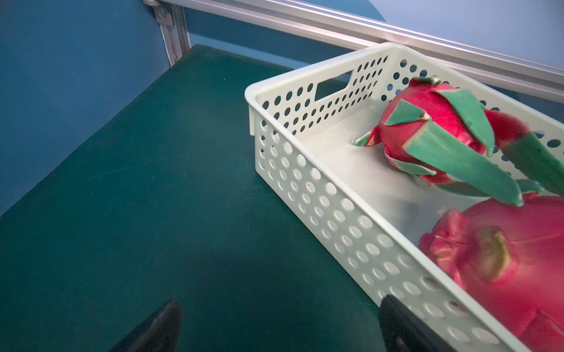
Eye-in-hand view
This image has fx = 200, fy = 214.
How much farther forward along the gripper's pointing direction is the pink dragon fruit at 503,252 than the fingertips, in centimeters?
3 cm
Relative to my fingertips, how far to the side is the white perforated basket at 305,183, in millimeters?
right: 20 mm
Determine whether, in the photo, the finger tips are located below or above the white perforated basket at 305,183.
below
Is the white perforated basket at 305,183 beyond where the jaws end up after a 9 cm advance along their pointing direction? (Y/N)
N
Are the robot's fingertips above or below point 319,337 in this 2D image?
above
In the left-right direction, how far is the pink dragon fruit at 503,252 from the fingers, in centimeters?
right: 14 cm
